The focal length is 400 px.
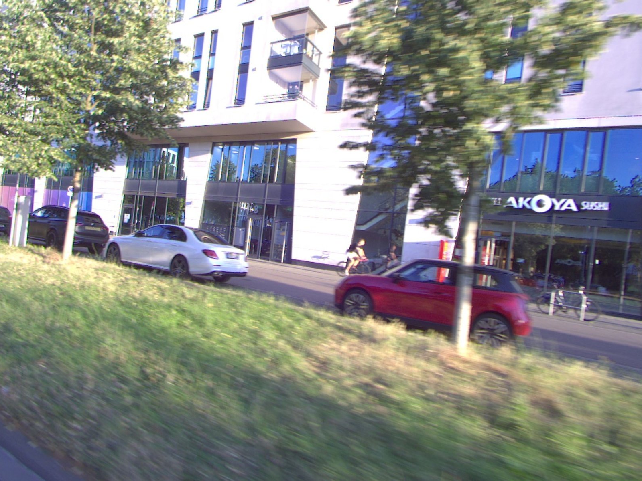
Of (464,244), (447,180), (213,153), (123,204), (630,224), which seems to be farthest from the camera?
(123,204)

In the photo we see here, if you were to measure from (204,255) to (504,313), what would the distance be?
7.07 m

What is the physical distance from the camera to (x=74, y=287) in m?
7.32

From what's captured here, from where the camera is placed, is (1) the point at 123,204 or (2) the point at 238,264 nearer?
(2) the point at 238,264

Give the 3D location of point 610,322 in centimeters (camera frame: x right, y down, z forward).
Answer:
(969, 264, 1360)

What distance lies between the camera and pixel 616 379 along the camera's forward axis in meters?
6.21

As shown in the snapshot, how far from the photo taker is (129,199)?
29.8 meters

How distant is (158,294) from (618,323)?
14.4 m

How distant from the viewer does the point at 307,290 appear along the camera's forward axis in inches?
504

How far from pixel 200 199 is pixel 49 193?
19.7 meters

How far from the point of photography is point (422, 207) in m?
5.70

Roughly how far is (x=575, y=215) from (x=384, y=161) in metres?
13.6

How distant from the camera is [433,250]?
1852 centimetres

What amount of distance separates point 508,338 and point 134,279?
779 centimetres

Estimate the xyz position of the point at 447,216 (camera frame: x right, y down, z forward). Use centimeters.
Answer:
(187, -34, 592)

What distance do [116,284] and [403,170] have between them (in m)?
6.25

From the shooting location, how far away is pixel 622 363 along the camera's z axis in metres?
7.64

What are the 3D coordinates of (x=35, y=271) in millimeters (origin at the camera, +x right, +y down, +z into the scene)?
(-6239, 644, 8401)

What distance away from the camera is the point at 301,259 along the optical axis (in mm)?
21969

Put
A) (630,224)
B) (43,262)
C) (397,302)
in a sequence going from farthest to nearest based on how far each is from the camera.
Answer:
(630,224)
(43,262)
(397,302)

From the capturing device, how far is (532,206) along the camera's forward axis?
16.7m

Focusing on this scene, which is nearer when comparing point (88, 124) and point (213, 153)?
point (88, 124)

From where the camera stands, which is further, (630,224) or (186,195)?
(186,195)
